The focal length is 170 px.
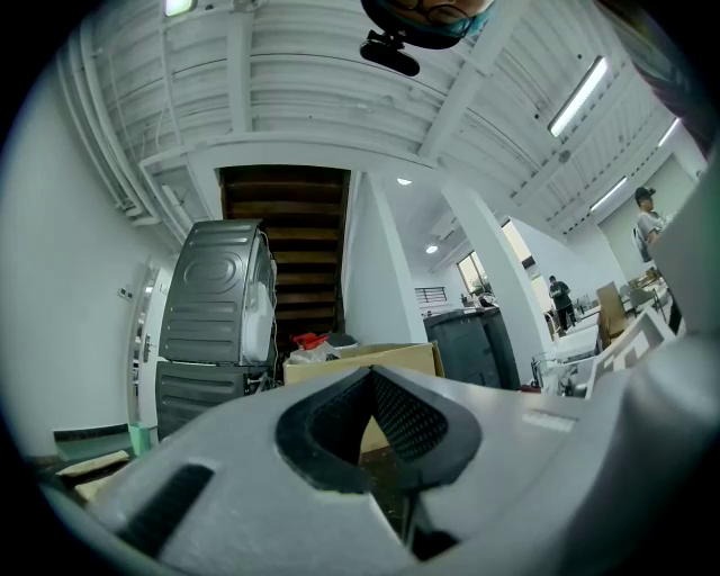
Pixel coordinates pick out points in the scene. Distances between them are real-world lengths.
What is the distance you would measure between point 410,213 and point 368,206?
3.47 meters

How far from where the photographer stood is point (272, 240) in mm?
1584

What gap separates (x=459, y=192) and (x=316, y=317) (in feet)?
7.12

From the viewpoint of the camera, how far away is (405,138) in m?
1.28

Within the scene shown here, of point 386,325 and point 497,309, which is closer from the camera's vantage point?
point 386,325

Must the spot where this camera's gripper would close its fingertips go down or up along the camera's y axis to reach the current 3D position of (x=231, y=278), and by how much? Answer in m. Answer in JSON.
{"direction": "up", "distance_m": 0.090}

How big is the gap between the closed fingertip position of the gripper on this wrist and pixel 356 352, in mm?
923

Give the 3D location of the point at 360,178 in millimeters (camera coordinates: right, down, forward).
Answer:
(-44, -1078, 1538)

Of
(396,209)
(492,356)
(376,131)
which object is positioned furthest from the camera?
(396,209)

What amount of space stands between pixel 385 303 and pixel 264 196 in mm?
1507

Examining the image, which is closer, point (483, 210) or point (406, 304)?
point (406, 304)

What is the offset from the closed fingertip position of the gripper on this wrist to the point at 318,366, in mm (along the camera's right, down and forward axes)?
(-141, 179, 346)

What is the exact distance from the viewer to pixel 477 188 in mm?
1769

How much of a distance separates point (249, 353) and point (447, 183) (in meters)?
2.10

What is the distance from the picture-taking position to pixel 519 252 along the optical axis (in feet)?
14.78

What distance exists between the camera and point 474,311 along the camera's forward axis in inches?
40.78

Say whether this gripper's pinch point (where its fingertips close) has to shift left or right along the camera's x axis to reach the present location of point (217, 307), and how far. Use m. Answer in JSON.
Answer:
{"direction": "left", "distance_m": 0.693}

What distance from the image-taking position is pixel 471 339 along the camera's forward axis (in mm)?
1004

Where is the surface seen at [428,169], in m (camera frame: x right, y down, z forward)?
(0.594, -1.101, 1.369)

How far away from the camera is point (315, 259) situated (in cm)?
182.9

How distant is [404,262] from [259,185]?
4.798 feet

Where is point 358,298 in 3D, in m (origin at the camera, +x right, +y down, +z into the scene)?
(-0.068, 0.131, 1.724)

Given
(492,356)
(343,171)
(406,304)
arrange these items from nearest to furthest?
(406,304), (492,356), (343,171)

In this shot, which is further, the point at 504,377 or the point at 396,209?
the point at 396,209

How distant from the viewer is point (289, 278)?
1.89 m

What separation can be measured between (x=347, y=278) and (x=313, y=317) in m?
0.69

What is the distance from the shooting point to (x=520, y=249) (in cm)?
444.1
